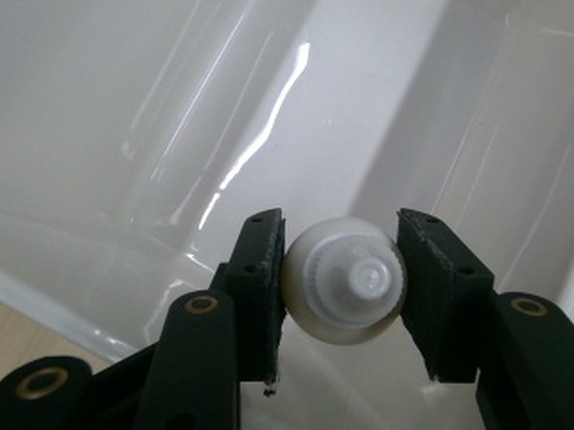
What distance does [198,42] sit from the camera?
238 mm

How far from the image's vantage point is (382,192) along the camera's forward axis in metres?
0.214

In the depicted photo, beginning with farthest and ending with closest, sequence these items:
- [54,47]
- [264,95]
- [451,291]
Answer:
[54,47]
[264,95]
[451,291]

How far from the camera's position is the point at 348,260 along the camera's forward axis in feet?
0.269

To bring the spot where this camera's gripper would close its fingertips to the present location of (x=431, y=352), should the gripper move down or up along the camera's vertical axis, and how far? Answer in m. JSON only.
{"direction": "down", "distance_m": 0.021}

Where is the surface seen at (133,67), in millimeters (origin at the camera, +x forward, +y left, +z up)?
(241, 93, 90)

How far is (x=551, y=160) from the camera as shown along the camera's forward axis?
0.208 m

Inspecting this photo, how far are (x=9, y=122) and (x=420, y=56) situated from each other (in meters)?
0.251

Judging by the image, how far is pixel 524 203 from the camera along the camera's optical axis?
0.674 ft

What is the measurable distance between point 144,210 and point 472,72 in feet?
0.676

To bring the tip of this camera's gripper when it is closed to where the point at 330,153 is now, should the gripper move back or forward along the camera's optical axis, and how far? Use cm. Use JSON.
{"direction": "forward", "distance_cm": 10.8}

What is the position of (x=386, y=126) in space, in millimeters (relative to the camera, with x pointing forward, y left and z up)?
(221, -57, 51)

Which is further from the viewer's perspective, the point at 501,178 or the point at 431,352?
the point at 501,178

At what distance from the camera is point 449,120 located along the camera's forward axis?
218mm

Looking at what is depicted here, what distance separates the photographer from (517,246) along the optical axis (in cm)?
20.2

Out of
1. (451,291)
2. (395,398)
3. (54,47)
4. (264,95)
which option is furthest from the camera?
(54,47)

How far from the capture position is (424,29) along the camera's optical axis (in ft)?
0.750

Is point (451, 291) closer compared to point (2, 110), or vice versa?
point (451, 291)

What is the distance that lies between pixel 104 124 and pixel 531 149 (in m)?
0.247

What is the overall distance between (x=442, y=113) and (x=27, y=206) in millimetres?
246

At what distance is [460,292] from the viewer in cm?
7.2

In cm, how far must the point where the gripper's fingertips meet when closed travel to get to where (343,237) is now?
2.7

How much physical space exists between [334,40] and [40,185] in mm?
194

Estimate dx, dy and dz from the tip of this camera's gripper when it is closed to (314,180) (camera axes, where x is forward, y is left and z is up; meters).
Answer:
(0.106, 0.000, 0.027)

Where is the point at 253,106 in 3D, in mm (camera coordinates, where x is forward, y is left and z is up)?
(230, 19, 64)

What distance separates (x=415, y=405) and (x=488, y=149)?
14.4 cm
